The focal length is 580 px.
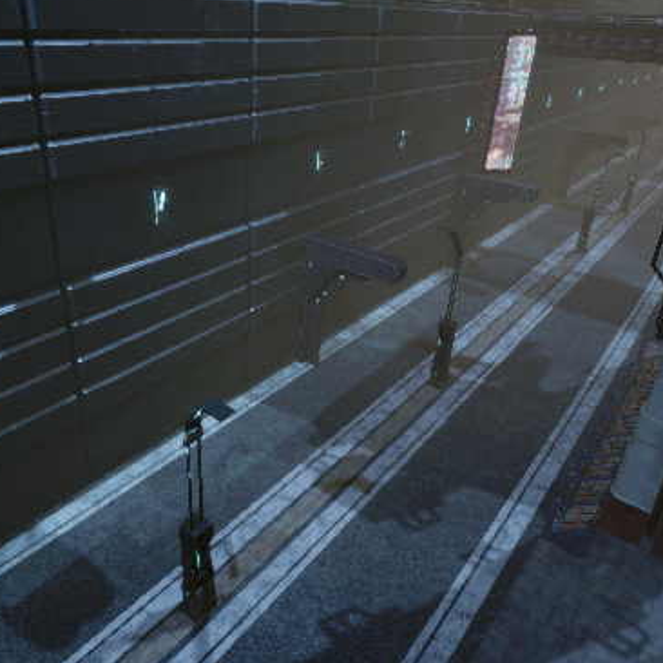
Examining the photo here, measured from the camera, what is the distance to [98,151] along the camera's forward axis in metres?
11.8

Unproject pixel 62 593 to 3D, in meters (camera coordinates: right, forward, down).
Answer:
(-5.93, 12.76, 5.69)

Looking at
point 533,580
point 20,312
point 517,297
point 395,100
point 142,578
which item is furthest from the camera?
point 517,297

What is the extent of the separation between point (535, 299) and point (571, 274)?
445 centimetres

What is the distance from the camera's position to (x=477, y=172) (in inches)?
1164

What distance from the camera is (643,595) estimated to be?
14243 millimetres

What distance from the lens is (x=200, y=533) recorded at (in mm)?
11377

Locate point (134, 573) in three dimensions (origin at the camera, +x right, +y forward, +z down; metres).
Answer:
(-4.52, 13.36, 5.46)

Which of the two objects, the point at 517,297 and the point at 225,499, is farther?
the point at 517,297

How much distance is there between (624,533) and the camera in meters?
15.4

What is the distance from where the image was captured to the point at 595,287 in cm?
2944

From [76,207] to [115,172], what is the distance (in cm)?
119

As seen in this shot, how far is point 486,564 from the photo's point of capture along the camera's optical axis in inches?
573

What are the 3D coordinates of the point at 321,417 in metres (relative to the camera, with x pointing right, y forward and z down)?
(-0.38, 18.81, 2.68)

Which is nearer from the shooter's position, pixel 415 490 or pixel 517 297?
pixel 415 490

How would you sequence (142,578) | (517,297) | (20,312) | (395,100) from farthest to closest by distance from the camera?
(517,297) > (395,100) > (142,578) > (20,312)

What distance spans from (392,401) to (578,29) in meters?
20.5

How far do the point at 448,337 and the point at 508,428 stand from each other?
133 inches

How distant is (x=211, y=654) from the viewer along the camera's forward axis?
11979 millimetres

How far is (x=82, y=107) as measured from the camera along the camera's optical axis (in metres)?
11.2

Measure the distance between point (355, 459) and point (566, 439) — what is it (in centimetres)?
679

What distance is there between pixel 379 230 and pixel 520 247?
1371 centimetres

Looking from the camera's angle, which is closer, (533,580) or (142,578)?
(142,578)
